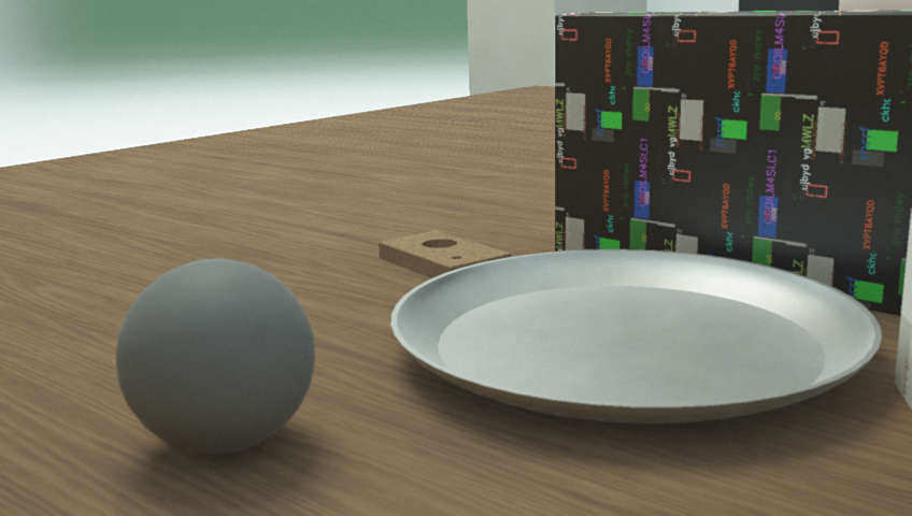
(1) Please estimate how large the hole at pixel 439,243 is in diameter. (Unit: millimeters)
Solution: Approx. 18 millimeters.
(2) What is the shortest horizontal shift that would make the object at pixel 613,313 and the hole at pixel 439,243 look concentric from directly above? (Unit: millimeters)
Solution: Approx. 149 millimeters.
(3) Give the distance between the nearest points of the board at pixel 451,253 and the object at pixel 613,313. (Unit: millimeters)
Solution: Approx. 25 millimeters.
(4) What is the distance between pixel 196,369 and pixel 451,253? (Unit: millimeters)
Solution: Approx. 221 millimeters.
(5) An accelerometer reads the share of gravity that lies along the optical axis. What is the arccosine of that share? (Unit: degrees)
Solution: Approx. 75 degrees.
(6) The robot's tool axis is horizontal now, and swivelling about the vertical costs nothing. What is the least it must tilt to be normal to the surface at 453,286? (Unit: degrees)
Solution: Approx. 47 degrees.
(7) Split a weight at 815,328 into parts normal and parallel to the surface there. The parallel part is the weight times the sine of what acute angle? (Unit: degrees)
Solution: Approx. 27 degrees.
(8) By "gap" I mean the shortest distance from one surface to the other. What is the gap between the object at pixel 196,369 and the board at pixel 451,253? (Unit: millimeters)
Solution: Approx. 144 millimeters.
